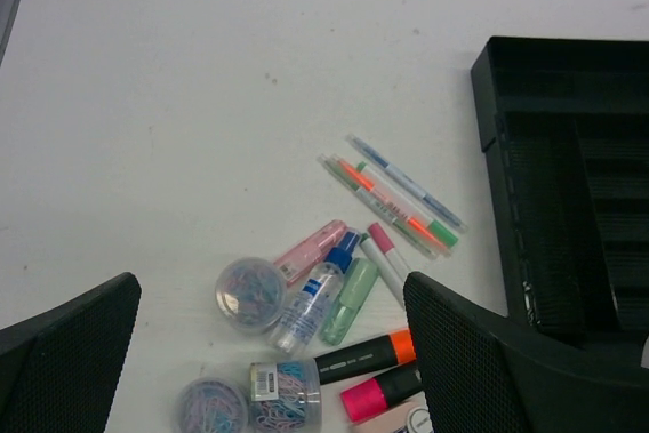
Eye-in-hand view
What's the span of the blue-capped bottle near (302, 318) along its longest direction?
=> About 12.8 cm.
